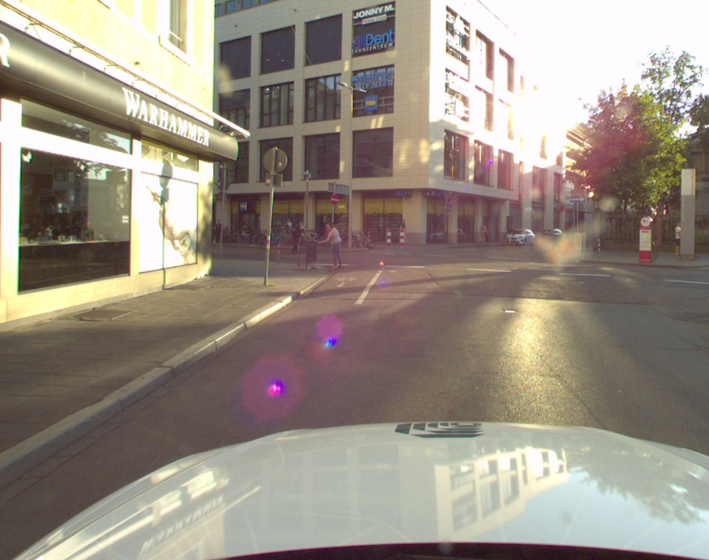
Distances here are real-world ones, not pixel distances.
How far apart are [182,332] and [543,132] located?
58.6 metres

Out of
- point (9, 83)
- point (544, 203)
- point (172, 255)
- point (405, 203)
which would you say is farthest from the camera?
point (544, 203)

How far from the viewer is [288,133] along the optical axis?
41.7 meters

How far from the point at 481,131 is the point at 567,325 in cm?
3536

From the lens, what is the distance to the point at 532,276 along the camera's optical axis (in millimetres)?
14559

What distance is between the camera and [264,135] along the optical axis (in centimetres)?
4337

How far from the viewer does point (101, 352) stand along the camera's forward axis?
6.69 meters

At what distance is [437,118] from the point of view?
1366 inches

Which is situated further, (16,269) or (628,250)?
(628,250)

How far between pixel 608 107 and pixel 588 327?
28644mm

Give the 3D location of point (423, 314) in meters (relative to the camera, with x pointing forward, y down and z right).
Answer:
(8.94, 0.57, 1.20)

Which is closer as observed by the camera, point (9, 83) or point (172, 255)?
point (9, 83)

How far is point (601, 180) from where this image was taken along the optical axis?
29125 mm

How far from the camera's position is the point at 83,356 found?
6.48m

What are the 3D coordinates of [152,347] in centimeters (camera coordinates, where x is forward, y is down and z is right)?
(693, 77, -236)

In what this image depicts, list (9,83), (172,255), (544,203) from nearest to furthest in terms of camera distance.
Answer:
1. (9,83)
2. (172,255)
3. (544,203)

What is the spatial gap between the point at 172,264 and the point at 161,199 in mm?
1470

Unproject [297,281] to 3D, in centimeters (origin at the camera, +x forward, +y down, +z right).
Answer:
(1440, 0, -137)

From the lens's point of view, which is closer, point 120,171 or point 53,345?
point 53,345

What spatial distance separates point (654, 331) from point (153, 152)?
442 inches

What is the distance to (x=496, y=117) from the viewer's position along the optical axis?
42.7 m

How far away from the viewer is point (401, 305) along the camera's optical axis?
10042 mm

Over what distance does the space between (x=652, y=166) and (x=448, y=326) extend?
26.5 meters
